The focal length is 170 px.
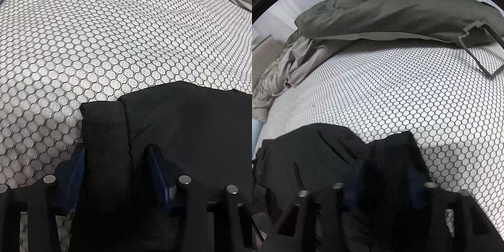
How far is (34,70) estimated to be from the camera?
135 mm

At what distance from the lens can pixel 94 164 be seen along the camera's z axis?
0.328 feet

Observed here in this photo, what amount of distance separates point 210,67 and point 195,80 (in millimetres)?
41

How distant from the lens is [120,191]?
96 millimetres

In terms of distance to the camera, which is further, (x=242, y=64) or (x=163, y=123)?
(x=242, y=64)

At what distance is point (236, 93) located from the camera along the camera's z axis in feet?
0.460

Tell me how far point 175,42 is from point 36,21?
18.5cm

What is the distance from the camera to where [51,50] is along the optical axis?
0.147 m

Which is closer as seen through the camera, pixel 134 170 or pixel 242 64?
pixel 134 170

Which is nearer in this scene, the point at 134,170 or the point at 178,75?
the point at 134,170

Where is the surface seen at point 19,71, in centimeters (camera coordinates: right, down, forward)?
(-10.5, -5.1, 13.1)

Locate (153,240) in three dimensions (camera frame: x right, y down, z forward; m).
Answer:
(0.017, 0.069, 0.081)

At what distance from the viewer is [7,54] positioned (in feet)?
0.439

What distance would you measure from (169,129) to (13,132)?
0.126m

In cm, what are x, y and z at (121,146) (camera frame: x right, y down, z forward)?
(-0.3, 1.3, 10.5)

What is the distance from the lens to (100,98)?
0.464ft

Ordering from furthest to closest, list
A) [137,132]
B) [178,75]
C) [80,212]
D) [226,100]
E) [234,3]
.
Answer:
[234,3] > [178,75] > [226,100] > [137,132] > [80,212]

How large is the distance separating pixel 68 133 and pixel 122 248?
9.4 cm

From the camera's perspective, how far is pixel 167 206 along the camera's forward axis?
0.217 ft

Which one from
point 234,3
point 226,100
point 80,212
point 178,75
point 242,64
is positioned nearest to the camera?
point 80,212

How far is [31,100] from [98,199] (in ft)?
0.327

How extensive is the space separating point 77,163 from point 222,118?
0.390ft

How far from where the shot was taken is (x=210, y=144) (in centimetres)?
11.7
